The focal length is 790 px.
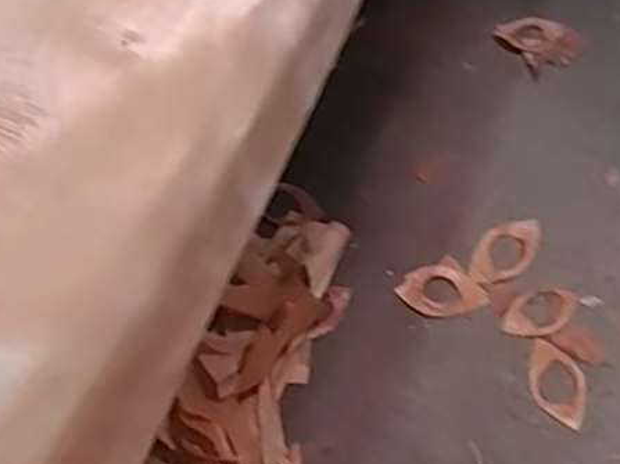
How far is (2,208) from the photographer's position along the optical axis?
0.814 meters

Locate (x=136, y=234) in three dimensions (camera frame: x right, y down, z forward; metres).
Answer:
(-0.167, 0.002, 0.809)

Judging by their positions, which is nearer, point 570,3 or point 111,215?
point 111,215

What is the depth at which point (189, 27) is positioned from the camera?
2.969 feet

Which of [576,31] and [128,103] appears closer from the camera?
[128,103]

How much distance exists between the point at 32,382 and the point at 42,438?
49mm

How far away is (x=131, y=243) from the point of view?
805mm

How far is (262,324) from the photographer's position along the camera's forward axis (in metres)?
1.467

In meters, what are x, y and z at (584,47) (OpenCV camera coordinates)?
(0.634, -0.428, 1.757)

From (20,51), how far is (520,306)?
3.224 feet

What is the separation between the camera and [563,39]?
1.773m

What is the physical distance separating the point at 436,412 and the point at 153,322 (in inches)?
29.71

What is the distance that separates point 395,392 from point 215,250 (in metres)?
0.649

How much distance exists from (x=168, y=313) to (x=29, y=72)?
29.6 centimetres

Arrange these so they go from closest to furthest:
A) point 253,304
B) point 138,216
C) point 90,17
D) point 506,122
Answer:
1. point 138,216
2. point 90,17
3. point 253,304
4. point 506,122

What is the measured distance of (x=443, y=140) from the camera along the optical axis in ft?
5.470

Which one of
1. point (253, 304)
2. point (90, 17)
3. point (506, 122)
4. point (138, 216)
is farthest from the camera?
point (506, 122)

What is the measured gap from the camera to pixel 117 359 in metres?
0.778

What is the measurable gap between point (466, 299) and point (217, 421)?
1.668 ft

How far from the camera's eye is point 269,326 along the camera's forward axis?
57.93 inches

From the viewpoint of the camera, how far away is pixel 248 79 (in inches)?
35.77

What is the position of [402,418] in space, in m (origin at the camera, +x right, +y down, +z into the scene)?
(0.169, 0.338, 1.423)

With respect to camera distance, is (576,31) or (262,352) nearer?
(262,352)
